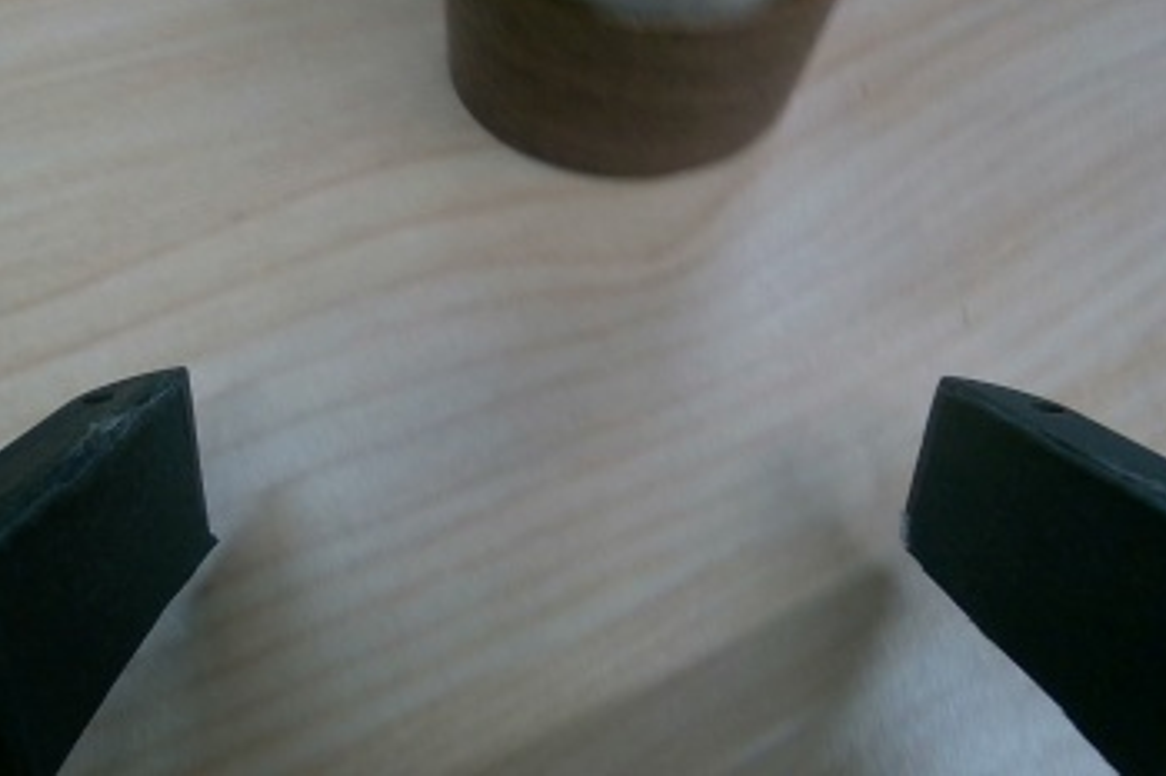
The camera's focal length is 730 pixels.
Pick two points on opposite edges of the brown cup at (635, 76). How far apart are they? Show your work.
Physical size: about 6.0 cm
Edge pixels: (451, 76), (797, 76)
Apparent size = 797 - 451 = 346 px
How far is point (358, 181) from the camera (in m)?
0.130
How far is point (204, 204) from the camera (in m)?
0.128
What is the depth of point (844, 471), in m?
0.107
